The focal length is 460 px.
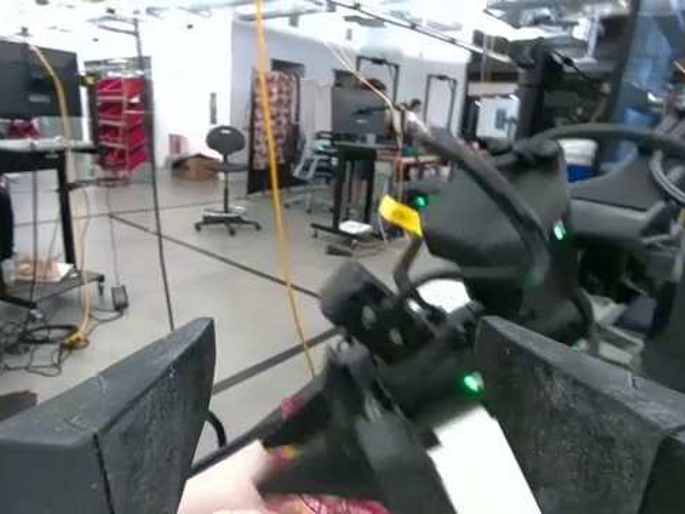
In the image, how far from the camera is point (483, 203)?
0.221m

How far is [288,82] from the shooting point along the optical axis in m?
5.732

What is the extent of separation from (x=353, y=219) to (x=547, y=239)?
14.873ft

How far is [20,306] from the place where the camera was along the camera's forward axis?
2.478m

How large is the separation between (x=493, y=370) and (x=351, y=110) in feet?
14.409

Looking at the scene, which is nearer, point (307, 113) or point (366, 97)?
point (366, 97)

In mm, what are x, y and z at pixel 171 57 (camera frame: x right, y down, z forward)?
(-2146, -2502, 5651)

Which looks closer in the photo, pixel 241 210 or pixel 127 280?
pixel 127 280

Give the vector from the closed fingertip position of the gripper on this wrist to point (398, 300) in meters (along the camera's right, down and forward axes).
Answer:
(0.027, 0.002, 0.131)

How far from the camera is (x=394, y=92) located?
5.374 m

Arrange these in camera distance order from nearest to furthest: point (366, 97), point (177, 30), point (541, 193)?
point (541, 193)
point (366, 97)
point (177, 30)

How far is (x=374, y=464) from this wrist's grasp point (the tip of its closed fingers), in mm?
110

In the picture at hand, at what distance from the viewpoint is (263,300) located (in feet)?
10.062

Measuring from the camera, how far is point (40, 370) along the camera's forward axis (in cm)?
204.6

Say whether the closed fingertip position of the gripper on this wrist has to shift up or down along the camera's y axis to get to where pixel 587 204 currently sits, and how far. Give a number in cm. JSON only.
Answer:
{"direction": "up", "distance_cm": 5.2}

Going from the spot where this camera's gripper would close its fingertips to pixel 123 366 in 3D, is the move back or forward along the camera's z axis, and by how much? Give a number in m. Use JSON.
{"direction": "back", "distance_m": 0.034}

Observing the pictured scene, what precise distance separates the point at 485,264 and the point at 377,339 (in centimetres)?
6.8

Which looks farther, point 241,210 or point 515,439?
point 241,210

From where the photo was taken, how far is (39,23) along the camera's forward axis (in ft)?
14.680

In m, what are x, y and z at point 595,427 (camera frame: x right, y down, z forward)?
(0.038, 0.026, 0.072)

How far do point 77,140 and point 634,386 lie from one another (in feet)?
9.843

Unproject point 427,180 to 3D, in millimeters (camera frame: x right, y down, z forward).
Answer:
(850, -774, 4773)

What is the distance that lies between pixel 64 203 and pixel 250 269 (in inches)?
55.23

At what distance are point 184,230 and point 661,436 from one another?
467.6cm

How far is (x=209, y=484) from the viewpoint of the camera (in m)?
0.381

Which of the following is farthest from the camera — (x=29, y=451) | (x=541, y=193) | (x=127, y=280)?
(x=127, y=280)

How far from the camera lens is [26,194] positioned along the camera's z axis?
341.2 centimetres
